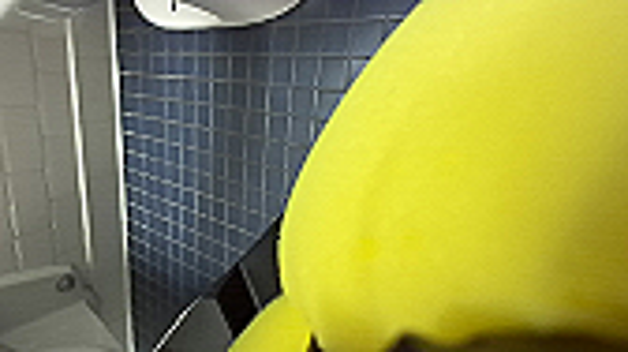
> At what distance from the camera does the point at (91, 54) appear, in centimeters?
Maybe 84.1 cm.
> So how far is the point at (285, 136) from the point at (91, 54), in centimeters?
My estimate is 61.6 cm.
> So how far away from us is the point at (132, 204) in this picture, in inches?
Depth: 37.8 in.
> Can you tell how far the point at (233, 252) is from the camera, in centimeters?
Close to 74.9 cm.
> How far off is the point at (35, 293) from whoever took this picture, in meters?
0.823 m, roughly.
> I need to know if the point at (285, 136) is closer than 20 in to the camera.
No
